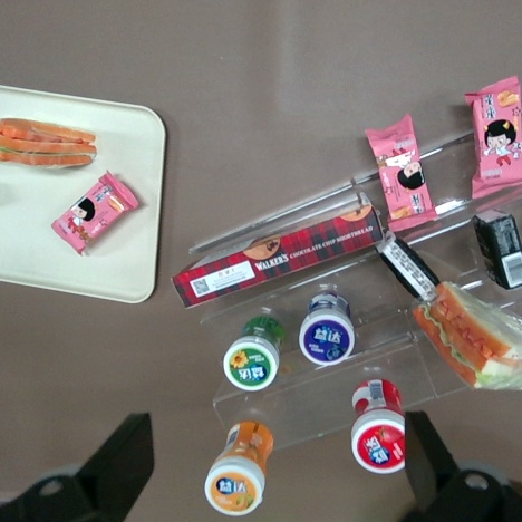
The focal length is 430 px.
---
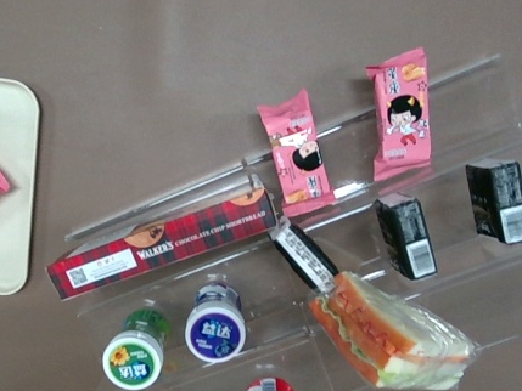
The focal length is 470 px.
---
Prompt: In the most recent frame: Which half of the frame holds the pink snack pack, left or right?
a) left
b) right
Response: b)

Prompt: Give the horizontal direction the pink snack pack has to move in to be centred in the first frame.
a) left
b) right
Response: a)

